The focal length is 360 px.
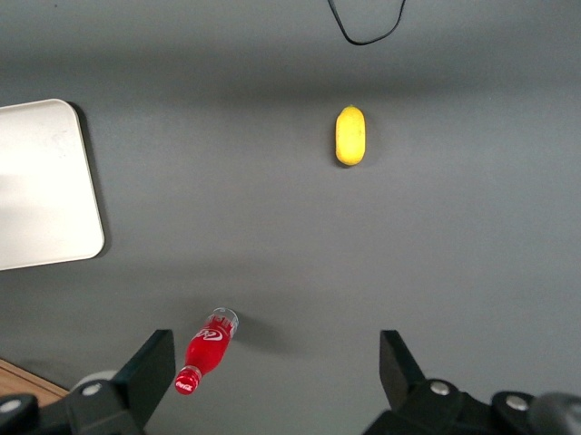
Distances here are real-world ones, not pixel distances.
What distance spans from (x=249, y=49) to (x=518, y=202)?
1.591 ft

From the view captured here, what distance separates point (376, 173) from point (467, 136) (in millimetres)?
150

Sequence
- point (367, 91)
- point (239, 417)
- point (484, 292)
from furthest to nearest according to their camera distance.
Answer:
point (239, 417)
point (484, 292)
point (367, 91)

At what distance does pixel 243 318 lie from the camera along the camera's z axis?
61.4 centimetres

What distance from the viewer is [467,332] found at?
609mm

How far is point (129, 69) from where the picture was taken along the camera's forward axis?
56.2 cm

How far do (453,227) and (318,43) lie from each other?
35.8 cm

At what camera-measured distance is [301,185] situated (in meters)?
0.58

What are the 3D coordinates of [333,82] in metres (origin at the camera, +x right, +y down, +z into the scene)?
(0.058, -0.204, 0.556)

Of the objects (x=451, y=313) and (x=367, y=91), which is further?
(x=451, y=313)

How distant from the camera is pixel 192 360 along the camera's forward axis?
1.566ft

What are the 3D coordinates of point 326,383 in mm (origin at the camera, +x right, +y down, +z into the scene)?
(53, 294, 627)

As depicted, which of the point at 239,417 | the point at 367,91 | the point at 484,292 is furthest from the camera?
the point at 239,417

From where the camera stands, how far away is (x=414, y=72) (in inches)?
21.67

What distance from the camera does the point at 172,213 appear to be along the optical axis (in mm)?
591

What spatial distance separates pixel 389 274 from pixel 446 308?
0.11 m

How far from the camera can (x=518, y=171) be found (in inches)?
22.35

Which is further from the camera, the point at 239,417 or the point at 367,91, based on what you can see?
the point at 239,417

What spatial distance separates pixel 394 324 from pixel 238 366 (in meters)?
0.28

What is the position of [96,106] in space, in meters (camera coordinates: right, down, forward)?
(-0.314, -0.171, 0.572)

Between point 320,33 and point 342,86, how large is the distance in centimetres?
8.3

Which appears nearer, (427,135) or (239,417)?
(427,135)

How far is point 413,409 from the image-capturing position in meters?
0.09
